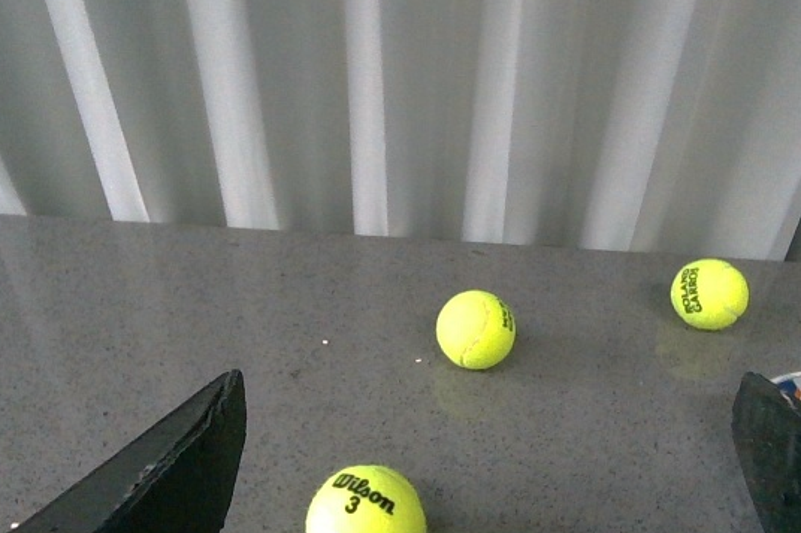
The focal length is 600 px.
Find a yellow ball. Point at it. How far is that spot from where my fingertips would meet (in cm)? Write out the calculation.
Where the fingertips would meet: at (482, 397), depth: about 10.2 cm
Yellow ball: at (365, 524), depth: about 32.4 cm
Forward = object depth - fingertip depth = 32.4 - 10.2 = 22.2 cm
Right of the fingertips: about -4.4 cm
Down from the fingertips: about 11.7 cm
Total distance = sqrt(forward^2 + right^2 + down^2) = sqrt(22.2^2 + (-4.4)^2 + 11.7^2) = 25.5 cm
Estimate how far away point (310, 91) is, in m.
0.658
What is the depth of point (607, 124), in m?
0.648
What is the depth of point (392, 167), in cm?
67.4
